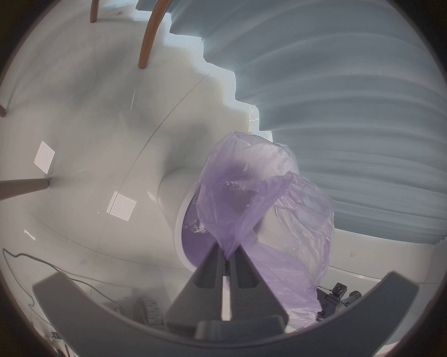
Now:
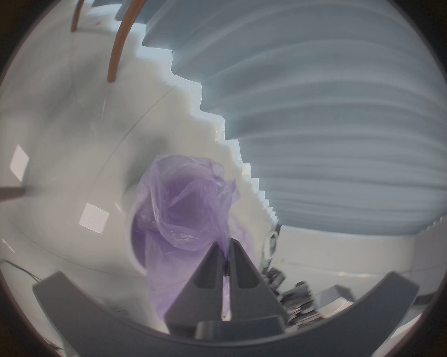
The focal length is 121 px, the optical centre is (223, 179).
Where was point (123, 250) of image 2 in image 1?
[155, 239]
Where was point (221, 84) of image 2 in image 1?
[257, 72]
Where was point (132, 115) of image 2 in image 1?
[167, 103]
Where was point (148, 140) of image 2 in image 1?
[184, 129]
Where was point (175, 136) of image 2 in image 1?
[211, 125]
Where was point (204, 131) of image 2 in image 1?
[238, 121]
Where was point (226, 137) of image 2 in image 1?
[260, 128]
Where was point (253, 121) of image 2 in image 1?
[290, 112]
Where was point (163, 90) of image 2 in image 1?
[197, 78]
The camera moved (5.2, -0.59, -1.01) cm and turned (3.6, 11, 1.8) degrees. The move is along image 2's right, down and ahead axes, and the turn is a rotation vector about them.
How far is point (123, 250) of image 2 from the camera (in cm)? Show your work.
In image 1: (155, 239)
Lens distortion: too large to triangulate
Depth by eye: about 28.4 cm
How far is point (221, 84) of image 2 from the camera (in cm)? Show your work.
In image 1: (257, 72)
Lens distortion: too large to triangulate
Depth by eye: about 39.0 cm
